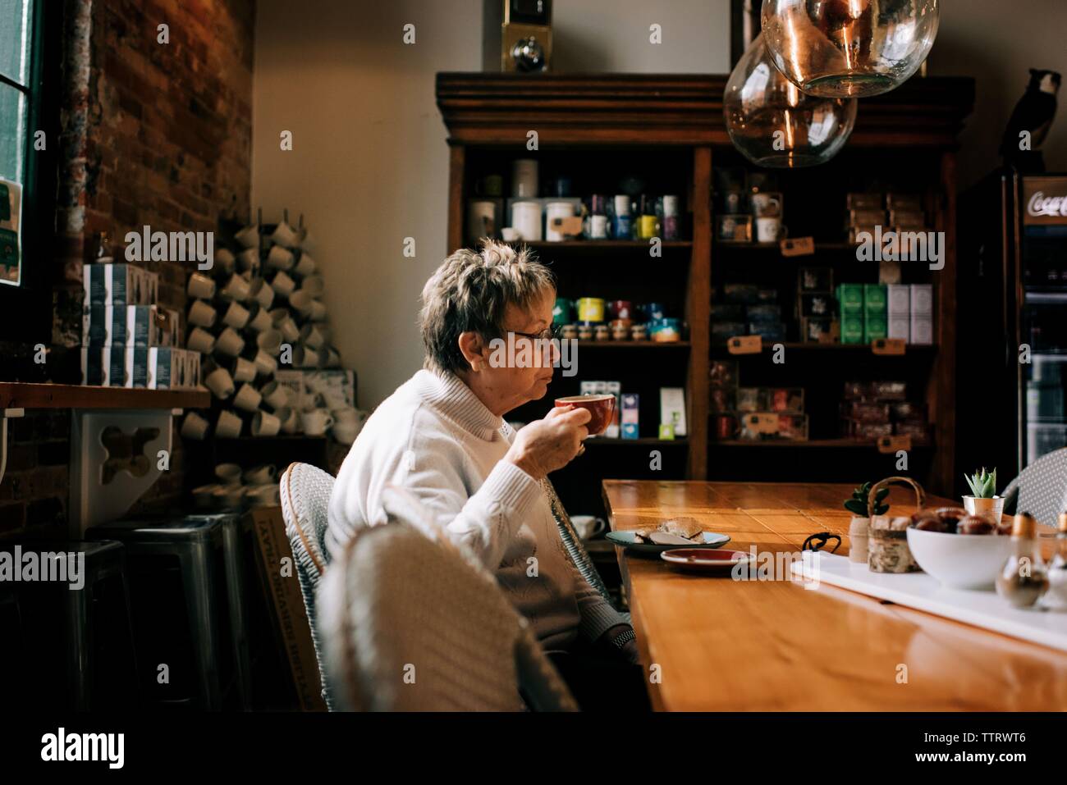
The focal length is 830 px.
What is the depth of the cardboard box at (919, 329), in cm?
355.9
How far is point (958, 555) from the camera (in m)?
1.062
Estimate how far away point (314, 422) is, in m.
3.535
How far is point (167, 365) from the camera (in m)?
2.527
